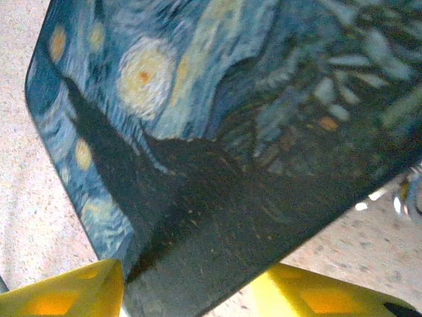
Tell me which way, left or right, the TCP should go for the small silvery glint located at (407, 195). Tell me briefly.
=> In this image, the small silvery glint located at (407, 195) sits on the gripper's right.
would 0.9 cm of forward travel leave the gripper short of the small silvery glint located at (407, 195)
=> Yep
